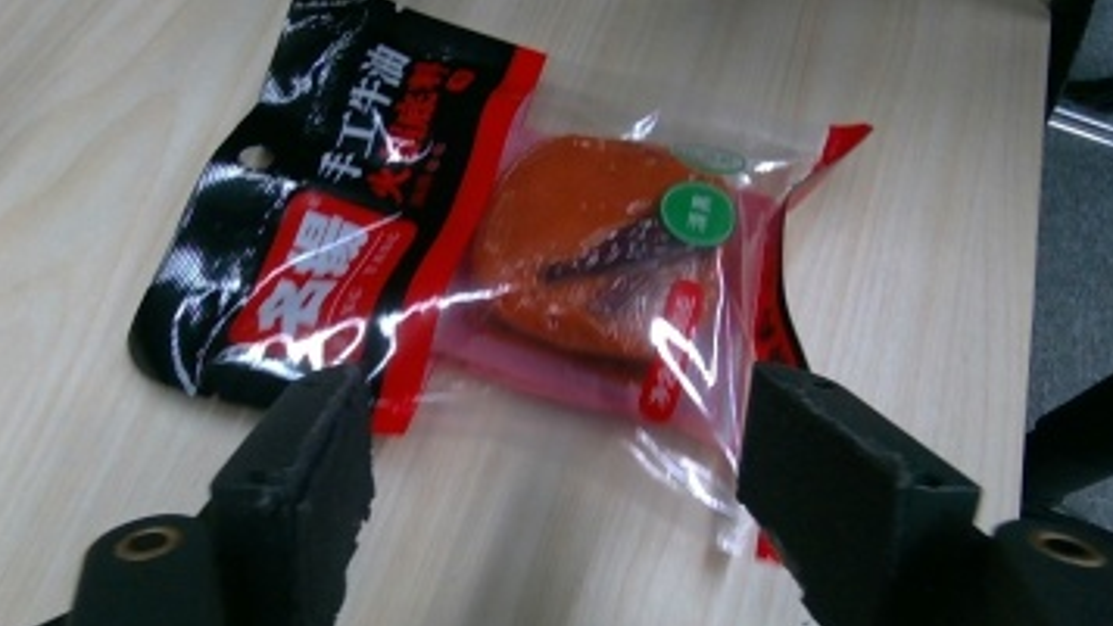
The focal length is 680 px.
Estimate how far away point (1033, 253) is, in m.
0.183
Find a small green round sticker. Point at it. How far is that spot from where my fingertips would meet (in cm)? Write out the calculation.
Where the fingertips would meet: pixel (560, 406), depth: about 11.2 cm
Small green round sticker: pixel (696, 216), depth: about 15.4 cm
Forward = object depth - fingertip depth = 15.4 - 11.2 = 4.2 cm
Right of the fingertips: about 3.5 cm
Down from the fingertips: about -4.1 cm
Straight-line distance = sqrt(forward^2 + right^2 + down^2) = sqrt(4.2^2 + 3.5^2 + (-4.1)^2) = 6.8 cm
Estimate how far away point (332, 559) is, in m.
0.070
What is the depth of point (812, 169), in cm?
18.6
